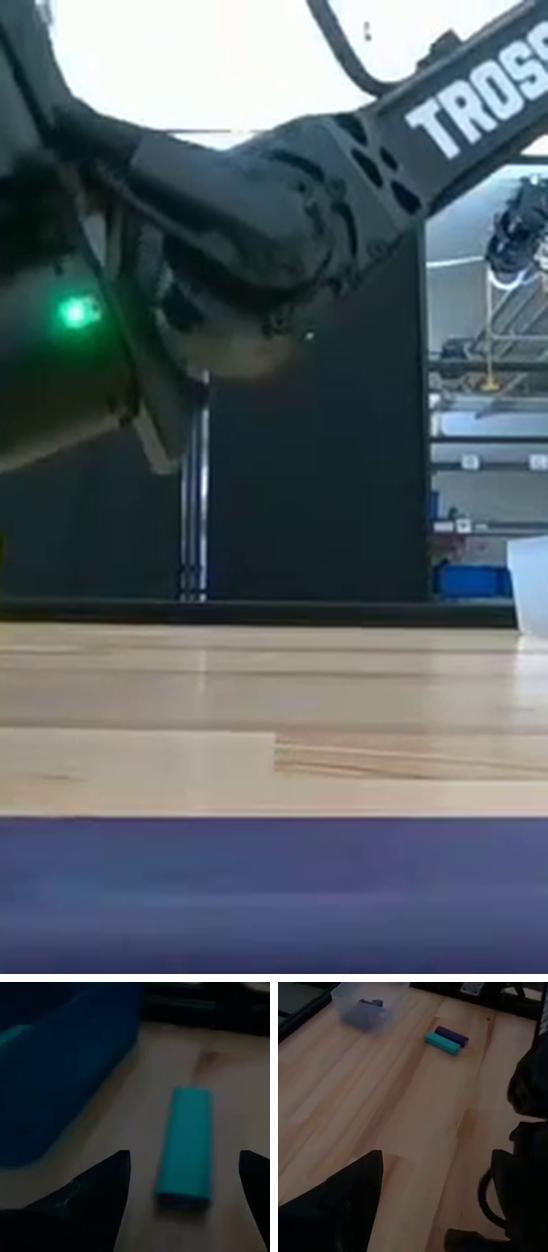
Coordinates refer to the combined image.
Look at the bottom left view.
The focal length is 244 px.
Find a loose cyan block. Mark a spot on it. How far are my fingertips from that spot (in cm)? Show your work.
Where the fingertips would meet: pixel (186, 1159), depth ~ 10.9 cm
Loose cyan block: pixel (185, 1146), depth ~ 12.6 cm
Forward = object depth - fingertip depth = 12.6 - 10.9 = 1.7 cm
Right of the fingertips ~ 0.1 cm
Down from the fingertips ~ -0.4 cm
Distance = sqrt(forward**2 + right**2 + down**2) = sqrt(1.7**2 + 0.1**2 + (-0.4)**2) = 1.7 cm
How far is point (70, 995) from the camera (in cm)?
22.7
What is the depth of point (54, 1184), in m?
0.127
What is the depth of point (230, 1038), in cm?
24.1
